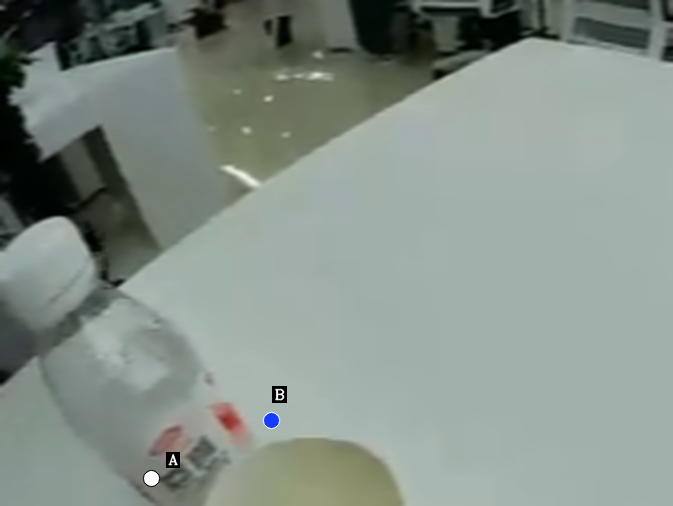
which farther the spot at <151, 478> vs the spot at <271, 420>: the spot at <271, 420>
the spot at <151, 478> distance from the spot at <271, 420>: 12.6 cm
